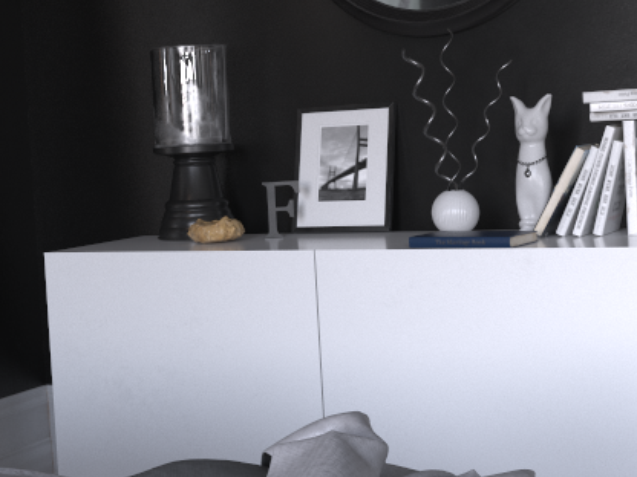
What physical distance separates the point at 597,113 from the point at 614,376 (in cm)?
74

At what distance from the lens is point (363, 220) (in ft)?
14.0

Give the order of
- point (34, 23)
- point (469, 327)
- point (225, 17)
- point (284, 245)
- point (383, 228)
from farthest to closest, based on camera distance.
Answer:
point (34, 23)
point (225, 17)
point (383, 228)
point (284, 245)
point (469, 327)

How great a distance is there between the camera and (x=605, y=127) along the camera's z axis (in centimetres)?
402

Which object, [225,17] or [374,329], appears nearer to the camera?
[374,329]

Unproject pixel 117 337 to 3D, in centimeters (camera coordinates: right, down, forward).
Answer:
(-60, 30, 405)

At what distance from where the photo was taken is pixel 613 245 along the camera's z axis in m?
3.45

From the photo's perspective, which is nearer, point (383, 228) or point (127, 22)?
point (383, 228)

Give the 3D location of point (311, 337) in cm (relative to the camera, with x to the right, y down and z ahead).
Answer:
(-2, 27, 377)

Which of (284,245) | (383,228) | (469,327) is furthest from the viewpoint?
(383,228)

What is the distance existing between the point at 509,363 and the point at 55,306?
143 cm

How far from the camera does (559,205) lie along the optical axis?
12.3ft

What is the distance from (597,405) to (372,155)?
3.93 ft

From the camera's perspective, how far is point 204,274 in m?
3.89

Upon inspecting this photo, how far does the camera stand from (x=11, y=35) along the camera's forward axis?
190 inches

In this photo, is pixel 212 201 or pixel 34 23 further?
pixel 34 23

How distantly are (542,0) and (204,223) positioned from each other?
1221 millimetres

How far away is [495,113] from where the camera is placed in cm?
416

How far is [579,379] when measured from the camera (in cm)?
345

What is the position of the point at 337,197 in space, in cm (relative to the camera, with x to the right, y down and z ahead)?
(6, -13, 432)

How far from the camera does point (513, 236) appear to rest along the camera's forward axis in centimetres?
352

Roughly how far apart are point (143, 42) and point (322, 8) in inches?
27.4

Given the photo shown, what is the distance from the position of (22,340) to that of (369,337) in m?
1.70
